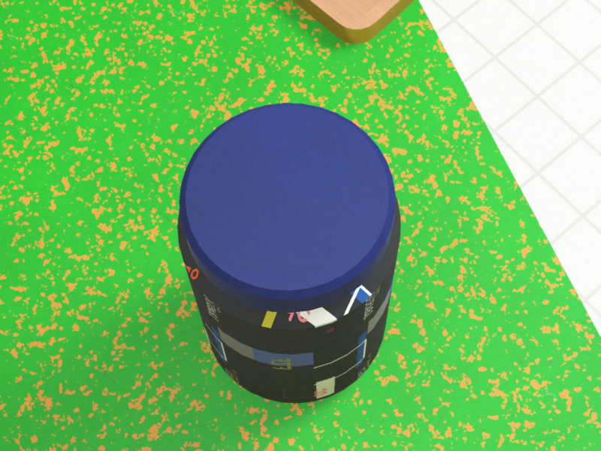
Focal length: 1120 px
The jar at 291,249 and the spot at 451,125: which one is nearer to the camera? the jar at 291,249
Is the spot at 245,119 less than 55 cm from the camera? yep
what depth is the spot at 430,156 at 44.6 cm
